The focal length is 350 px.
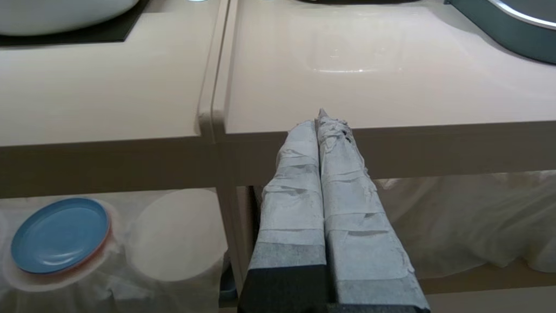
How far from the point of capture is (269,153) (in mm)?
438

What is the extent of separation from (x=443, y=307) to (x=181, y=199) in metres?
0.673

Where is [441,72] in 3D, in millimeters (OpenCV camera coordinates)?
(244, -126, 509)

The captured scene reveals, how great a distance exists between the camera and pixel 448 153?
17.72 inches

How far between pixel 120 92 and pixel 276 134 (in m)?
0.236

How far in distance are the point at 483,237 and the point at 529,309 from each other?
0.276 metres

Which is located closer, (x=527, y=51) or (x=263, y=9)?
(x=527, y=51)

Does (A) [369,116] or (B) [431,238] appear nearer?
(A) [369,116]

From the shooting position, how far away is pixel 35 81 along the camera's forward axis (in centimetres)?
51.5

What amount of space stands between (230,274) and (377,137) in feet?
1.600

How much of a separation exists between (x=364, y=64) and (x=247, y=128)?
0.231 metres

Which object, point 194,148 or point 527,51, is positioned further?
point 527,51

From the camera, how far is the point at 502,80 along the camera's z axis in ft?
1.608

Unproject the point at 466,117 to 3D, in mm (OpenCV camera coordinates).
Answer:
(236, -49, 426)

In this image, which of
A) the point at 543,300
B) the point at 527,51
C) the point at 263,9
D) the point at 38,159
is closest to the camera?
the point at 38,159

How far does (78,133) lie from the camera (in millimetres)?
423

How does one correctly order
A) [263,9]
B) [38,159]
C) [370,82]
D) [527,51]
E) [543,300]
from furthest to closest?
[543,300]
[263,9]
[527,51]
[370,82]
[38,159]

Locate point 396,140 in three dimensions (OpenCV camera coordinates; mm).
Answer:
(147, -20, 430)

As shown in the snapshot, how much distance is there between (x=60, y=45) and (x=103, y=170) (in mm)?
301

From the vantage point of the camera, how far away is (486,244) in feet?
2.517

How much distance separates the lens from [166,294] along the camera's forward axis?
28.55 inches

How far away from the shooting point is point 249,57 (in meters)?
0.556

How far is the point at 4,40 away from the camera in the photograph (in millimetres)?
616
